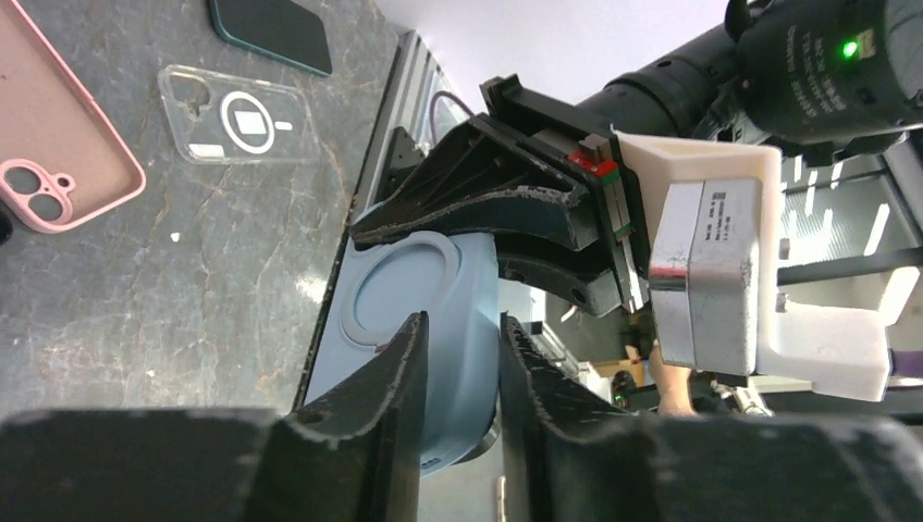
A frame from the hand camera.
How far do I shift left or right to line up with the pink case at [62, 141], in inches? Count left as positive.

9.8

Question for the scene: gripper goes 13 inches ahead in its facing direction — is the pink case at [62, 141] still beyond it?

Nope.

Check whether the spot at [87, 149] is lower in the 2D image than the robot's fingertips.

Nope.

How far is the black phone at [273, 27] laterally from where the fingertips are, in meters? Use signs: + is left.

0.190

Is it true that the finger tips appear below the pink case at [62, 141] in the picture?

Yep.

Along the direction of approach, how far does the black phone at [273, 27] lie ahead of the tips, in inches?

15.5

